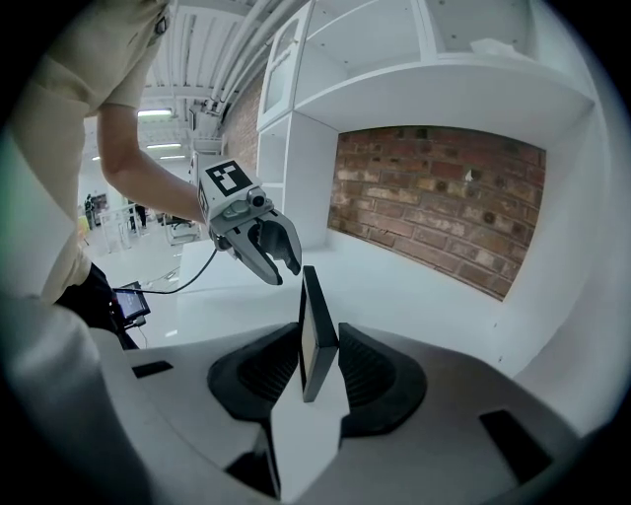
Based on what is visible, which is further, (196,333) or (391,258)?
(391,258)

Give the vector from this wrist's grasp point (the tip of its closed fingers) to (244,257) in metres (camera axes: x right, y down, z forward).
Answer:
(-0.088, -0.044, 0.083)

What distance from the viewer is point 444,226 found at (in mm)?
401

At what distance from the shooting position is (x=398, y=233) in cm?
52.8

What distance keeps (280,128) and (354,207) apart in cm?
46.6

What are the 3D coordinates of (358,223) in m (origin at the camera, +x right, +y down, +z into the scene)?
(0.199, -0.126, 0.660)

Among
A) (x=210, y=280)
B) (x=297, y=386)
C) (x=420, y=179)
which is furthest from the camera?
(x=420, y=179)

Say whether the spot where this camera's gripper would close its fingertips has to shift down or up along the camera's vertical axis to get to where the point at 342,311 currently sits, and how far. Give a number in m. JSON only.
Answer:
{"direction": "down", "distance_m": 0.086}

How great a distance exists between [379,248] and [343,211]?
0.921 ft

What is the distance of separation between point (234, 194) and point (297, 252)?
0.411ft

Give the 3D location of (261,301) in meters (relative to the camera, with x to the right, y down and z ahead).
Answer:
(-0.129, 0.123, 0.342)

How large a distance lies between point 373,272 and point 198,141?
14.530 ft

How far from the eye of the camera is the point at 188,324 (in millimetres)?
243

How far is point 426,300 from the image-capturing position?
1.185ft

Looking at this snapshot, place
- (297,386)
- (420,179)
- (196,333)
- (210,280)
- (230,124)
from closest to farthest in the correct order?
(297,386) < (196,333) < (210,280) < (420,179) < (230,124)

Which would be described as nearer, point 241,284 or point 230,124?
point 241,284

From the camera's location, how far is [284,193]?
1.603 ft

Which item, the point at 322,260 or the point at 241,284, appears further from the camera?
the point at 322,260

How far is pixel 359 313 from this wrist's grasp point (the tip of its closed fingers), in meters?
0.258

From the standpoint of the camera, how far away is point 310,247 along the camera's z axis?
25.59 inches

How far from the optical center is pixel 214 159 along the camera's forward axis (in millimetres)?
2135

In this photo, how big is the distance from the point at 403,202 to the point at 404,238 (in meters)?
0.133

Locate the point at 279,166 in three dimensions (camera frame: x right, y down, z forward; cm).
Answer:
(-17.9, -43.2, 68.9)

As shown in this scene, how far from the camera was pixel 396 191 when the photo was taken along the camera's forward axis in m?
0.501

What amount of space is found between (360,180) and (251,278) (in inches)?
22.97

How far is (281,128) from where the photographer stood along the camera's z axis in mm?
501

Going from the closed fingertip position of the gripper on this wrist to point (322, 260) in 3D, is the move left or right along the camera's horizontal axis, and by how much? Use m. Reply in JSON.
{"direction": "right", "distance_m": 0.037}
